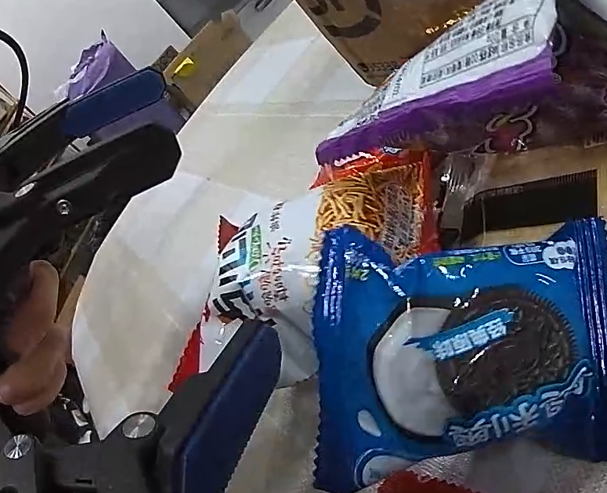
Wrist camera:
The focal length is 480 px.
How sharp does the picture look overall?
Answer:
Somewhat soft and grainy
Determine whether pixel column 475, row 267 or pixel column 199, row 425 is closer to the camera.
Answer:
pixel column 199, row 425
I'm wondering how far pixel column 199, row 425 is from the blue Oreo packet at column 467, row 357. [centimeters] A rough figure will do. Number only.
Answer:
6
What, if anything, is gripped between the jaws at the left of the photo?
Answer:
Nothing, the jaws are open
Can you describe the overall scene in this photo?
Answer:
Several packaged snacks lie together on a pale checked cloth, including a blue packet picturing a dark cookie, a white and red packet picturing thin crunchy noodles, and a purple and white packet. Black gripper jaws with dark blue pads reach in from the left, and part of a person's hand shows at the left edge. Cardboard and other clutter can be seen in the background.
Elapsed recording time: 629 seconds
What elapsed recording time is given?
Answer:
The elapsed recording time is 629 seconds.
